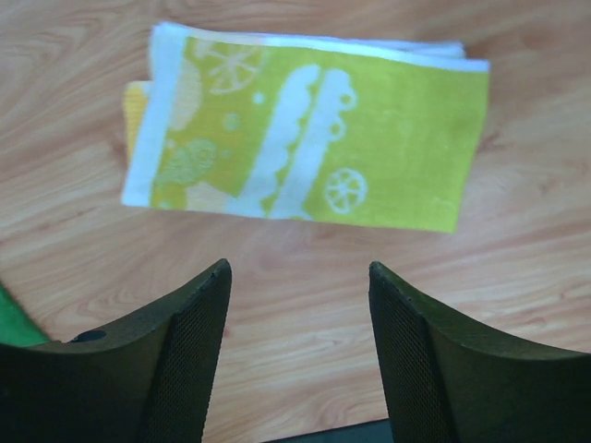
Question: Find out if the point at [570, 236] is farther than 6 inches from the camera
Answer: Yes

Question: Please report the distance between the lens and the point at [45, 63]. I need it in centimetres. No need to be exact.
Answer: It's roughly 29 centimetres from the lens.

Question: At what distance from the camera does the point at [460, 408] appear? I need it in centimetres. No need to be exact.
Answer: Depth: 7 centimetres.

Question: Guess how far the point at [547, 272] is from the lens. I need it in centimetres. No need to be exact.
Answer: It's roughly 27 centimetres from the lens.

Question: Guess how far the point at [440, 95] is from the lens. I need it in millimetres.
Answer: Depth: 242 millimetres.

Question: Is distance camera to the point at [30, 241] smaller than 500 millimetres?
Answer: Yes

